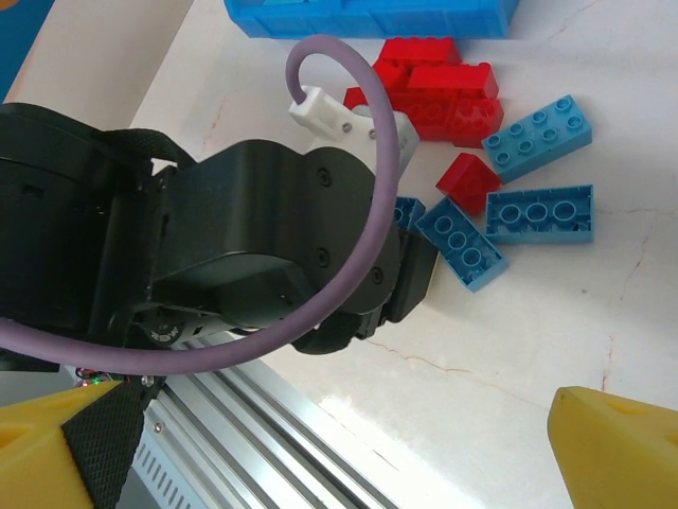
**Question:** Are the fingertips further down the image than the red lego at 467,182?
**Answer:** yes

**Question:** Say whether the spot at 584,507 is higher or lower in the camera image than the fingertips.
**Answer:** lower

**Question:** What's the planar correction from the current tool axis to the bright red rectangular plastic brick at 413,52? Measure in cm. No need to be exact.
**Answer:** 6cm to the right, then 7cm up

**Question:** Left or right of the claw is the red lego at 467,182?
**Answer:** right

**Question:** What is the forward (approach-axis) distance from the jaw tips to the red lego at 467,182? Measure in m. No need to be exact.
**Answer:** 0.22m

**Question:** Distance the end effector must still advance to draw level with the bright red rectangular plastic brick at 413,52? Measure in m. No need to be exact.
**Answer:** 0.31m

